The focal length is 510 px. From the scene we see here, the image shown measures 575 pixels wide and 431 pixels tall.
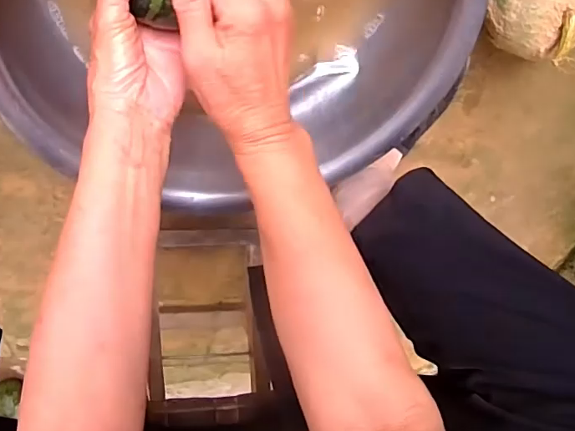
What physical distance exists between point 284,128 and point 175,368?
0.701 metres

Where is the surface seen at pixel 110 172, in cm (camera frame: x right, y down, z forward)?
(-10.9, -2.4, 30.3)

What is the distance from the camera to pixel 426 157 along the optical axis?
2.056 feet

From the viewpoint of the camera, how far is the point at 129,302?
301 millimetres

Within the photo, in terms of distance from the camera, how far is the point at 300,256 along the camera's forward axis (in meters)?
0.319

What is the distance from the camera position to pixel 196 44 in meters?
0.280

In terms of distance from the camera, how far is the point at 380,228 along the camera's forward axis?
436 mm

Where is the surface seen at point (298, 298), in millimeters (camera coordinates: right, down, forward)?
(7, 53, 326)

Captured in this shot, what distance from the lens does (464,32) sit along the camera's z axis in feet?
1.203

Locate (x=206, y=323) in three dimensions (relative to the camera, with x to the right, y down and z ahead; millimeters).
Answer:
(-127, 177, 812)

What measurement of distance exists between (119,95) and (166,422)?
325mm

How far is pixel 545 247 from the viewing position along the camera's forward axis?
0.901 metres

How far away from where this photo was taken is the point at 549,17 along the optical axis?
404 millimetres

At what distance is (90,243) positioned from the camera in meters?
0.296
